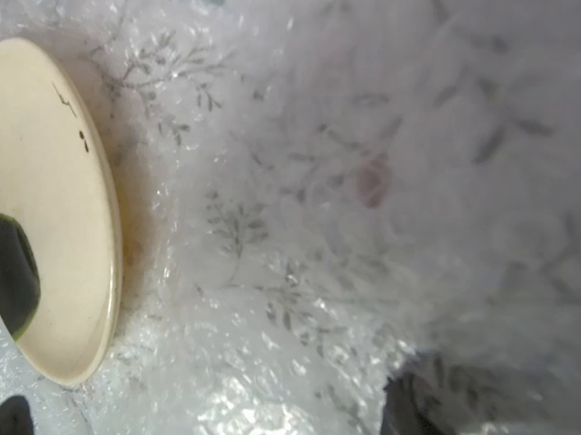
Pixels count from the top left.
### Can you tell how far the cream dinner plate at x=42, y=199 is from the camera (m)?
Maybe 0.175 m.

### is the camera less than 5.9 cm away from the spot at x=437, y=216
No.

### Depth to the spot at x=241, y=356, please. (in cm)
The depth is 13.1 cm.

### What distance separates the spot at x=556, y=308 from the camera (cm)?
I'd estimate 8.8 cm.

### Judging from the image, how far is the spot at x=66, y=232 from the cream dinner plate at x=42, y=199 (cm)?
Around 2.4 cm.

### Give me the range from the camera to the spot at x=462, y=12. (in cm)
I'd estimate 8.6 cm.

